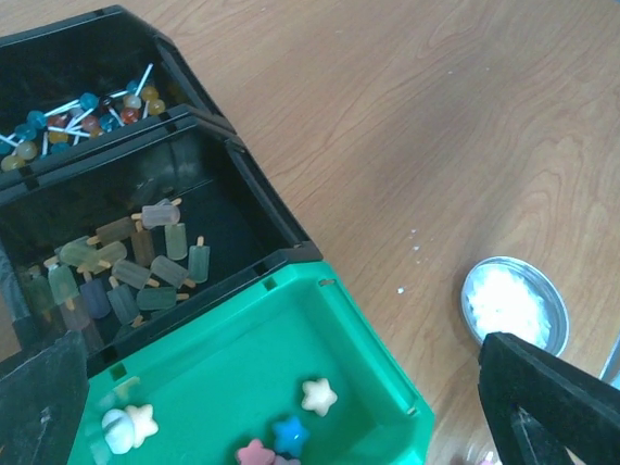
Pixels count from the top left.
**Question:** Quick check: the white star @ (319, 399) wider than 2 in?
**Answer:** No.

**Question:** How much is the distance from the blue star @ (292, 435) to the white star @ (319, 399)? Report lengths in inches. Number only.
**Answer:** 1.1

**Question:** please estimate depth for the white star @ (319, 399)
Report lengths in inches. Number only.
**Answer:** 10.7

